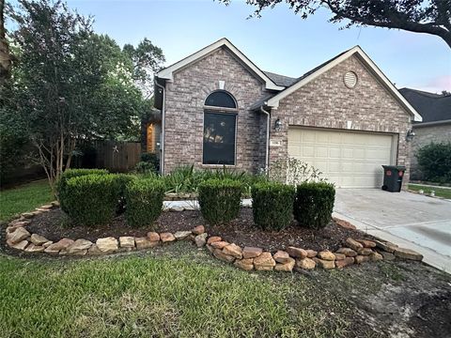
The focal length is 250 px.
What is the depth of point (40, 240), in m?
3.72
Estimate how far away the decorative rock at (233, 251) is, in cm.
333.4
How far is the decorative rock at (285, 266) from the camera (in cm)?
316.6
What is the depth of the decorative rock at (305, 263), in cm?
325.0
